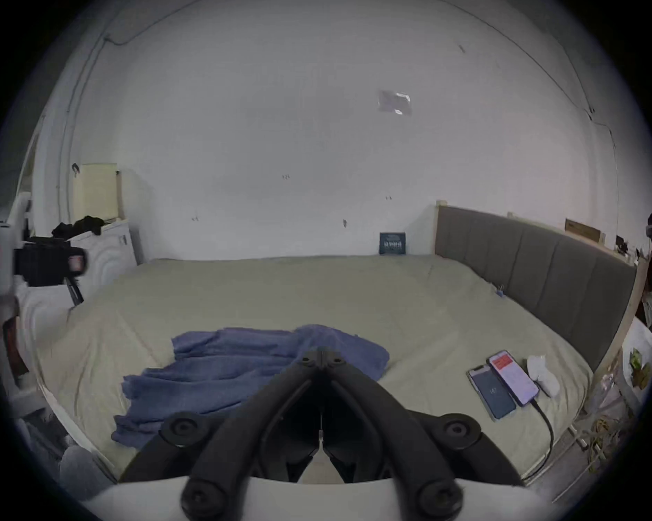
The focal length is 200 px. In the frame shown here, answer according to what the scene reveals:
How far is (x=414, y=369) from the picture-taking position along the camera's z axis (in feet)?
1.166

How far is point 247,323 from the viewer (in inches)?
20.22

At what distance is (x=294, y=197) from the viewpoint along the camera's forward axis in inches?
43.19

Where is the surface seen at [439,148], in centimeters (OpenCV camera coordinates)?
(74.7, -73.8, 102.1)

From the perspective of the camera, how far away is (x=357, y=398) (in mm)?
62

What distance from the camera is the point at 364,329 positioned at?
49.6 cm

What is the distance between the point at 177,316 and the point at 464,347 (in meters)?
0.848

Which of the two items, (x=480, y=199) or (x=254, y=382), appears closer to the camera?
(x=254, y=382)

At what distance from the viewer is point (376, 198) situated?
1121 millimetres

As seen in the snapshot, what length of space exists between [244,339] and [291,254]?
31.84 inches

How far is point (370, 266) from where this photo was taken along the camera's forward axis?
3.083ft

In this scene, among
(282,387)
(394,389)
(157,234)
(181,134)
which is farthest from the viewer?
(157,234)

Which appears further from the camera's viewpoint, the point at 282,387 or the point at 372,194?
the point at 372,194

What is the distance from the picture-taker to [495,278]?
0.596 metres

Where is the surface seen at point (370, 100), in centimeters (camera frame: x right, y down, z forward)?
(27.3, -97.4, 92.1)

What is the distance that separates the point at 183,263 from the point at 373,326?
1.160 m

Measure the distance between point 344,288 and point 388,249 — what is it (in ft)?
2.005

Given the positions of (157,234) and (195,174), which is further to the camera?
(157,234)

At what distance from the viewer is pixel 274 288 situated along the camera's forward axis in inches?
28.95

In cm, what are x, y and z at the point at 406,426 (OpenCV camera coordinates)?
(2.5, 5.2, 4.3)

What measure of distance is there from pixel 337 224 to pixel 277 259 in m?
0.410

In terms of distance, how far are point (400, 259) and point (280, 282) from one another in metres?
0.655

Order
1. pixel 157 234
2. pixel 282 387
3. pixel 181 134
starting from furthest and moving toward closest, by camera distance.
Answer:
pixel 157 234, pixel 181 134, pixel 282 387
